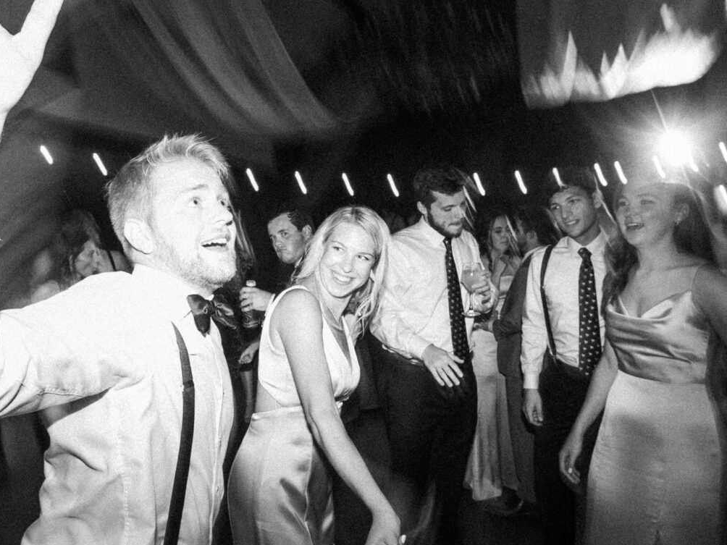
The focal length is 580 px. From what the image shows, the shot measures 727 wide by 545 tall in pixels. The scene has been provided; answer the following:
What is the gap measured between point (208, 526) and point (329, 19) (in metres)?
7.99

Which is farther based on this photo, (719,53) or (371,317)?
(719,53)

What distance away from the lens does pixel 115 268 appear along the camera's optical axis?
397cm

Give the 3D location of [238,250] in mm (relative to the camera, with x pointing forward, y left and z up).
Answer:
(2646, 582, 100)

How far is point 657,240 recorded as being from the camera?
2.19 m

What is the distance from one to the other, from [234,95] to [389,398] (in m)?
6.37

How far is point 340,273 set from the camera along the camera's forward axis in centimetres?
217

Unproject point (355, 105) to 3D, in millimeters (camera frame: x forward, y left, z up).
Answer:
(9585, 163, 2755)

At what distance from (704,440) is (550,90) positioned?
7730 mm

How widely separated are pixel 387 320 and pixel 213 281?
6.33ft

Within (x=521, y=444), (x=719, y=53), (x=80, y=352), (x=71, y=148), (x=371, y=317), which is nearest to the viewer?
(x=80, y=352)

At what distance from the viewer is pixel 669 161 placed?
9.30 feet

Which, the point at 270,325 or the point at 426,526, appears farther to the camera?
the point at 426,526

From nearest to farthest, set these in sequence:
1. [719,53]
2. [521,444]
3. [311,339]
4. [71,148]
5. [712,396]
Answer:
[311,339] → [712,396] → [521,444] → [719,53] → [71,148]

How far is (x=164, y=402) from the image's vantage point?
3.69 ft

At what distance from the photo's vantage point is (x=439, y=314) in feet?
10.5

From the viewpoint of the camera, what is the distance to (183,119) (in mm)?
8396

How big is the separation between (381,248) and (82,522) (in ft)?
4.86

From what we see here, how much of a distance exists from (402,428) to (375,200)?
7510 mm

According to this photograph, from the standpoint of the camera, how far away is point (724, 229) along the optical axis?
4.05 metres

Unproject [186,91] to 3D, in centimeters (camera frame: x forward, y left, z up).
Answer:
(768, 241, 245)

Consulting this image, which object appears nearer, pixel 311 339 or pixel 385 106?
pixel 311 339

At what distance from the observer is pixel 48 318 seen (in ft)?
3.27
